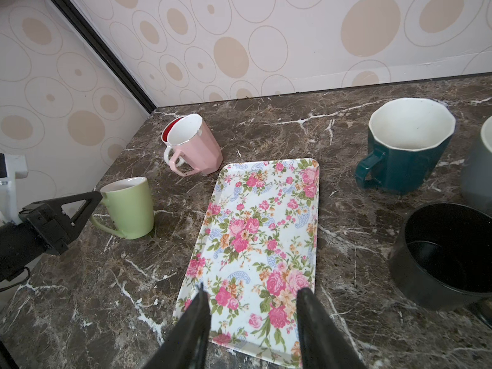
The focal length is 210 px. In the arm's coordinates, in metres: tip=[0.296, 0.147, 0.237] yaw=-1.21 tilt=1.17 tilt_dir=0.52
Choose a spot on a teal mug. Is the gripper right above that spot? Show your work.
Teal mug: pixel (412, 124)
Spot straight below the gripper: (316, 338)
Error right in the image ~ 0.168 m
Error up in the image ~ 0.202 m
Image right, in the arm's axes = (cos(yaw), sin(yaw)) = (cos(-1.21), sin(-1.21)) = (0.353, -0.936)
Image up, in the arm's axes = (-sin(yaw), cos(yaw)) = (0.936, 0.353)
Move = error right * image right + error up * image up = 0.168 * (0.353, -0.936) + 0.202 * (0.936, 0.353) = (0.248, -0.086) m
Target = tip + move = (0.296, 0.147) + (0.248, -0.086) = (0.544, 0.061) m
Length of the move = sqrt(0.248**2 + (-0.086)**2) = 0.262 m
Lined up (within 0.02 m)? 0.262 >= 0.02, so no
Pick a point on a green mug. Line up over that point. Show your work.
Green mug: pixel (127, 200)
Spot straight below the gripper: (316, 338)
Error right in the image ~ -0.301 m
Error up in the image ~ 0.196 m
Image right, in the arm's axes = (cos(yaw), sin(yaw)) = (cos(-1.21), sin(-1.21)) = (0.353, -0.936)
Image up, in the arm's axes = (-sin(yaw), cos(yaw)) = (0.936, 0.353)
Move = error right * image right + error up * image up = -0.301 * (0.353, -0.936) + 0.196 * (0.936, 0.353) = (0.077, 0.351) m
Target = tip + move = (0.296, 0.147) + (0.077, 0.351) = (0.373, 0.498) m
Length of the move = sqrt(0.077**2 + 0.351**2) = 0.359 m
Already lined up (within 0.02 m)? 0.359 >= 0.02, so no
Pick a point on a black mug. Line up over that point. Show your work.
Black mug: pixel (457, 263)
Spot straight below the gripper: (316, 338)
Error right in the image ~ 0.175 m
Error up in the image ~ 0.064 m
Image right, in the arm's axes = (cos(yaw), sin(yaw)) = (cos(-1.21), sin(-1.21)) = (0.353, -0.936)
Image up, in the arm's axes = (-sin(yaw), cos(yaw)) = (0.936, 0.353)
Move = error right * image right + error up * image up = 0.175 * (0.353, -0.936) + 0.064 * (0.936, 0.353) = (0.122, -0.141) m
Target = tip + move = (0.296, 0.147) + (0.122, -0.141) = (0.418, 0.006) m
Length of the move = sqrt(0.122**2 + (-0.141)**2) = 0.186 m
Already lined up (within 0.02 m)? 0.186 >= 0.02, so no
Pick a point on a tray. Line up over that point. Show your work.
Tray: pixel (253, 261)
Spot straight below the gripper: (316, 338)
Error right in the image ~ -0.083 m
Error up in the image ~ 0.098 m
Image right, in the arm's axes = (cos(yaw), sin(yaw)) = (cos(-1.21), sin(-1.21)) = (0.353, -0.936)
Image up, in the arm's axes = (-sin(yaw), cos(yaw)) = (0.936, 0.353)
Move = error right * image right + error up * image up = -0.083 * (0.353, -0.936) + 0.098 * (0.936, 0.353) = (0.062, 0.112) m
Target = tip + move = (0.296, 0.147) + (0.062, 0.112) = (0.358, 0.259) m
Length of the move = sqrt(0.062**2 + 0.112**2) = 0.128 m
Already lined up (within 0.02 m)? 0.128 >= 0.02, so no
